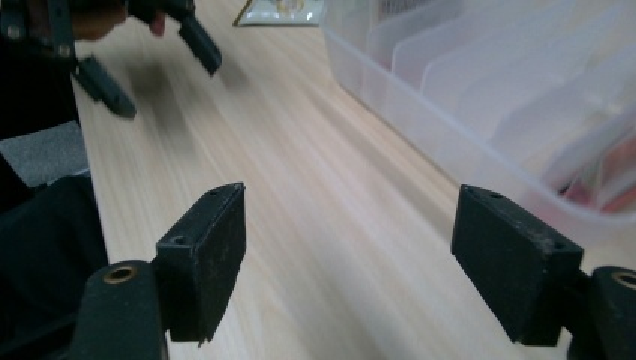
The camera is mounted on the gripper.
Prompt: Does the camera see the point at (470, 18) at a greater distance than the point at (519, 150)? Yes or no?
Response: Yes.

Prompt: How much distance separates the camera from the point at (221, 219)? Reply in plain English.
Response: It's about 7.8 cm away.

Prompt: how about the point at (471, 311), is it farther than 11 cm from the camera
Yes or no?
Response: Yes.

